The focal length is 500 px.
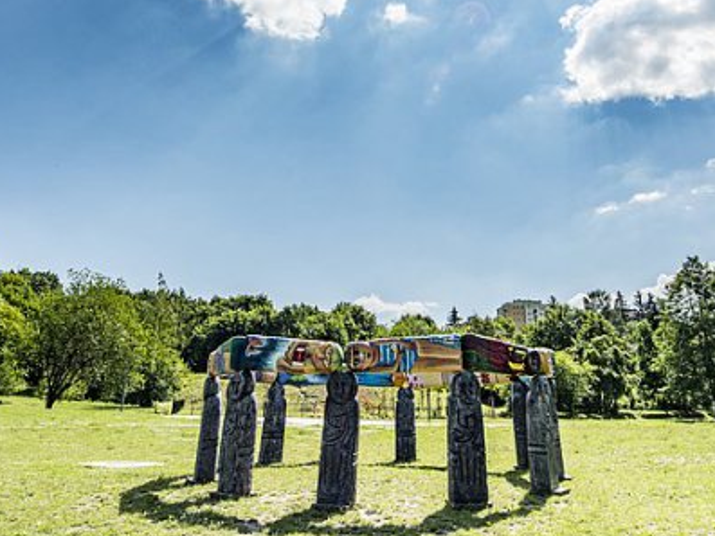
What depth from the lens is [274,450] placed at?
18993 millimetres

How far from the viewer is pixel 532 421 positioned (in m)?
13.0

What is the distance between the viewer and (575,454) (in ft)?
65.2

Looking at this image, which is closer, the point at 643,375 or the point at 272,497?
the point at 272,497

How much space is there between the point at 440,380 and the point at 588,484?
7.22 m

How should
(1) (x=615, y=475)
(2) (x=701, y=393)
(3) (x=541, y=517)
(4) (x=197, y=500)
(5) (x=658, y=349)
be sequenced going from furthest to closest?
(5) (x=658, y=349) > (2) (x=701, y=393) > (1) (x=615, y=475) > (4) (x=197, y=500) > (3) (x=541, y=517)

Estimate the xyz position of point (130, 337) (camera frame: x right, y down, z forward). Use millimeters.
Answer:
(-21269, 6575, 49978)

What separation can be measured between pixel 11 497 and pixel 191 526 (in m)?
4.95

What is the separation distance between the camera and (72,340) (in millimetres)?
47659

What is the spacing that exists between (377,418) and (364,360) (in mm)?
33358

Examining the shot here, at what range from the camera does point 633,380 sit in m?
50.9

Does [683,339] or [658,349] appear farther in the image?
[658,349]

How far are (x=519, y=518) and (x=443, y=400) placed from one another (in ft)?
160

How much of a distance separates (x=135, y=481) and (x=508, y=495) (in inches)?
401

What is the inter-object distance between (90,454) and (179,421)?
54.2 feet

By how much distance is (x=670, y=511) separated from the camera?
10.1 m

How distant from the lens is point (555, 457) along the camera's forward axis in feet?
44.1

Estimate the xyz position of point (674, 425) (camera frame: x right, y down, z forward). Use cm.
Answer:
(2136, 1053, 3196)

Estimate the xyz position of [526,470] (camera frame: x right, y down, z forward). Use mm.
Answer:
(5722, 6736, 16326)

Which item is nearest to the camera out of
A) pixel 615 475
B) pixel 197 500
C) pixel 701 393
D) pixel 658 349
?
pixel 197 500

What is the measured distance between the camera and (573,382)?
146ft

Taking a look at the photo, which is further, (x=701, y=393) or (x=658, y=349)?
(x=658, y=349)

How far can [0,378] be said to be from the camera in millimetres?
51075
